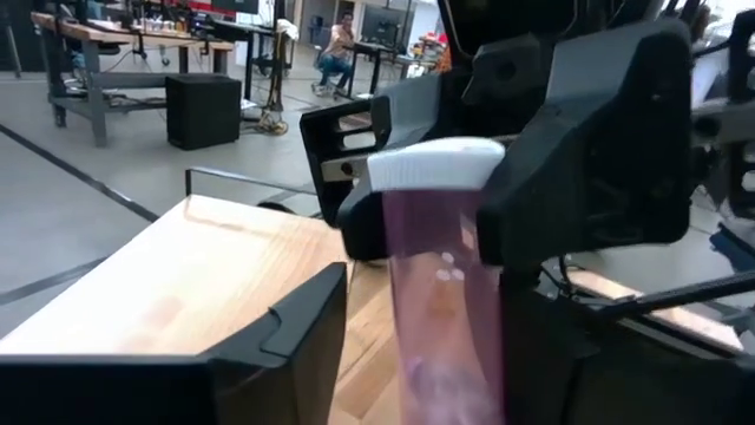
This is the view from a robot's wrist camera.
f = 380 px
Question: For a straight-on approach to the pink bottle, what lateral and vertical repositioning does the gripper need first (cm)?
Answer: 0.0 cm to the right, 3.6 cm up

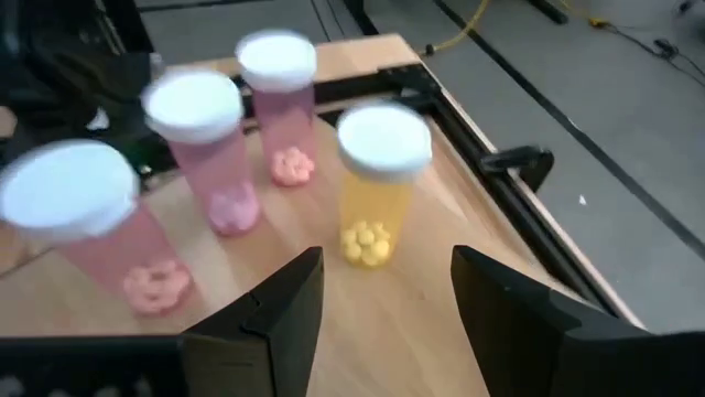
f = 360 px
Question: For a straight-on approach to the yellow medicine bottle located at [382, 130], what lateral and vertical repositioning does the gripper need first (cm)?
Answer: 0.4 cm to the left, 3.8 cm up

